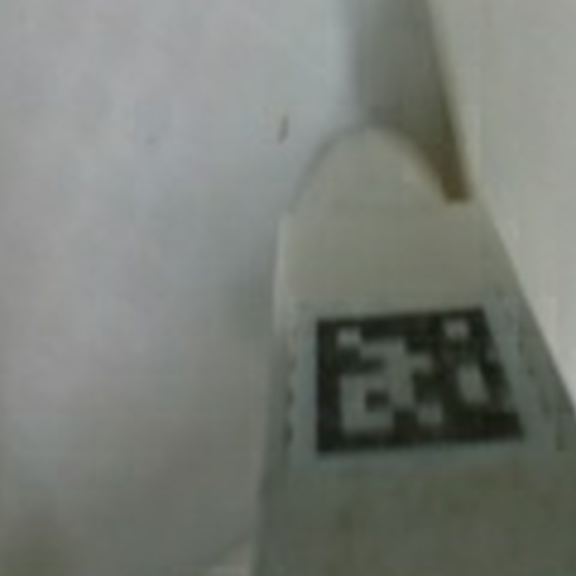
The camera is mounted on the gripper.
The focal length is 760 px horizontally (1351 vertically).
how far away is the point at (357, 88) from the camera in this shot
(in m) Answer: 0.133 m.
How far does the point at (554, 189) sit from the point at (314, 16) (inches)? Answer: 1.8 in.
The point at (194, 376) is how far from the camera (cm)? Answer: 14.4 cm.
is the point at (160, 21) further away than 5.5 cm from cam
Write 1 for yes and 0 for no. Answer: 1
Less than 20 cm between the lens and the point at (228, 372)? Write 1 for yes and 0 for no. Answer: 1
